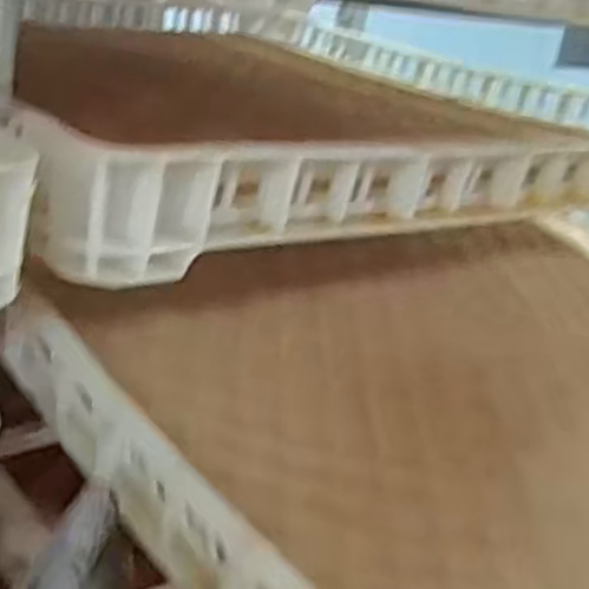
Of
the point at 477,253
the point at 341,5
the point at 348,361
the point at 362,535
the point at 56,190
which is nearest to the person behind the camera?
the point at 56,190

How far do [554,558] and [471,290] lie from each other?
0.851ft

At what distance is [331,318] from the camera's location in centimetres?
61.6

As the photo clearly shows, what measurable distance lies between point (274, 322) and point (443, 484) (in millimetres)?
149

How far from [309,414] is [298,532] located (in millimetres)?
97

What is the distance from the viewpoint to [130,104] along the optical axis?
0.68 meters

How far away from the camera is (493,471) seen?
1.746 ft

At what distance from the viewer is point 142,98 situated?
69.6cm

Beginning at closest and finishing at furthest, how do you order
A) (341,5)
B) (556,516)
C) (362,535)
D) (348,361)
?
(362,535) < (556,516) < (348,361) < (341,5)

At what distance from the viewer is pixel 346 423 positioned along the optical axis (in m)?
0.54

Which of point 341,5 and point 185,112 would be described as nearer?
point 185,112

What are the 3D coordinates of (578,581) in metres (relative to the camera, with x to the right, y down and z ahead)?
(0.138, 0.140, 0.470)

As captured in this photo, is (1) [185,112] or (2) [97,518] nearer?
(2) [97,518]

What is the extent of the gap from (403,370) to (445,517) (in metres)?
0.12

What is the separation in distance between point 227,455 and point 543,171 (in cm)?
26.9

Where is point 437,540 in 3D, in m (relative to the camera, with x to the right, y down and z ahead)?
(0.071, 0.125, 0.475)

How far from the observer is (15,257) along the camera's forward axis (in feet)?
1.06

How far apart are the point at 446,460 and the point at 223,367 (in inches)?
5.49

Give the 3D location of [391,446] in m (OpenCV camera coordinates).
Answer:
(0.054, 0.087, 0.529)

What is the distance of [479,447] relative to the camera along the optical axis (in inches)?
21.53

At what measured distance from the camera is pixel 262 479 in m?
0.47

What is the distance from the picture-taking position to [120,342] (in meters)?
0.52
